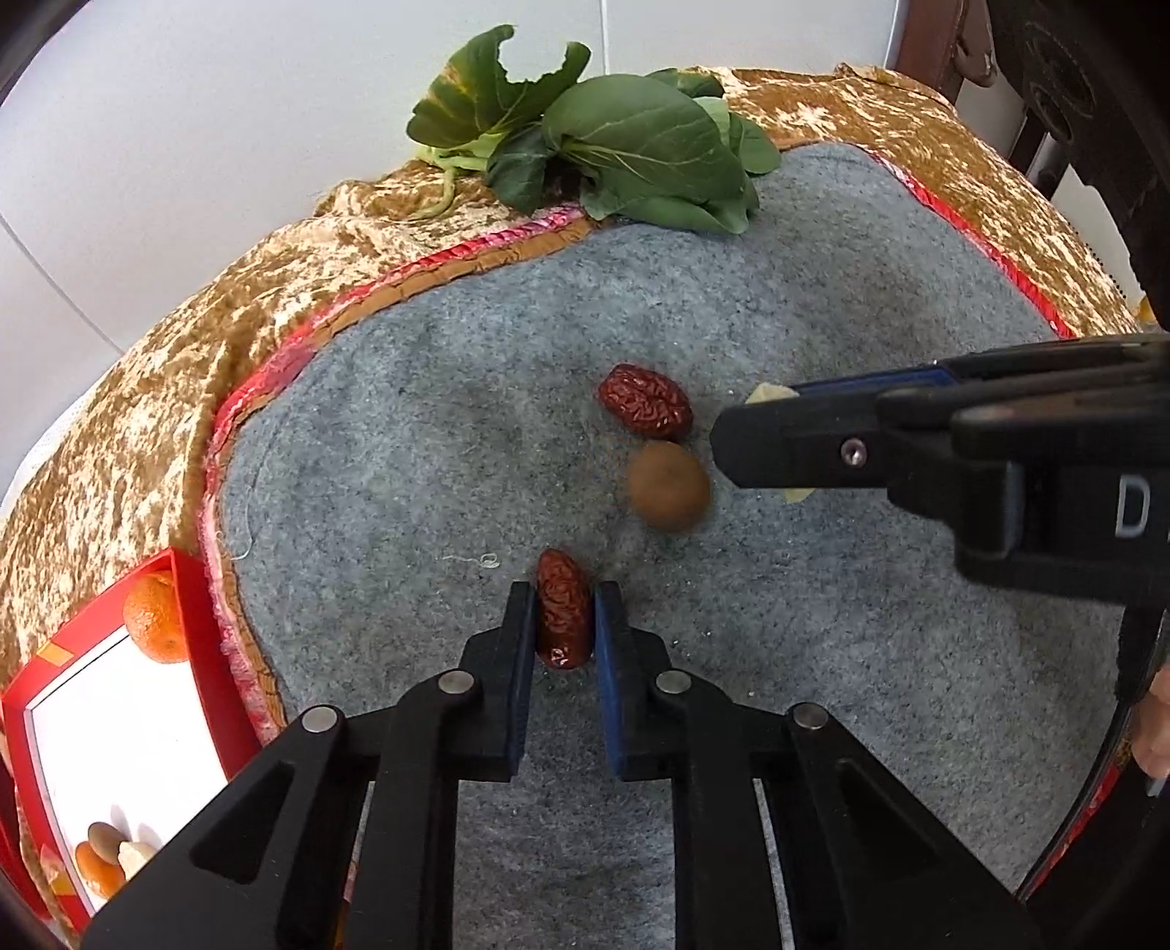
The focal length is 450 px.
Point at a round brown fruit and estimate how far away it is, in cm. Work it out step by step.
Position in the image: (670, 487)
Endpoints: (669, 442), (669, 533)
Span in the image = 533 - 442 = 91 px
Real span ≈ 2.6 cm
Depth = focal length · real span / span in the image = 450 · 2.6 / 91 = 12.9 cm
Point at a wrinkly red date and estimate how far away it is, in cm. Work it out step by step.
Position in the image: (564, 611)
Endpoints: (564, 551), (565, 669)
Span in the image = √((565 - 564)² + (669 - 551)²) = 118 px
Real span ≈ 3.2 cm
Depth = focal length · real span / span in the image = 450 · 3.2 / 118 = 12.2 cm
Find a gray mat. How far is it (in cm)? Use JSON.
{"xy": [439, 439], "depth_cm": 13.5}
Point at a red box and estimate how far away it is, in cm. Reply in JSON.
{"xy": [191, 607], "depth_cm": 10.4}
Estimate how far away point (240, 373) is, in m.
0.151
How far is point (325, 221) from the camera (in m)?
0.187
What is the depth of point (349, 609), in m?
0.121
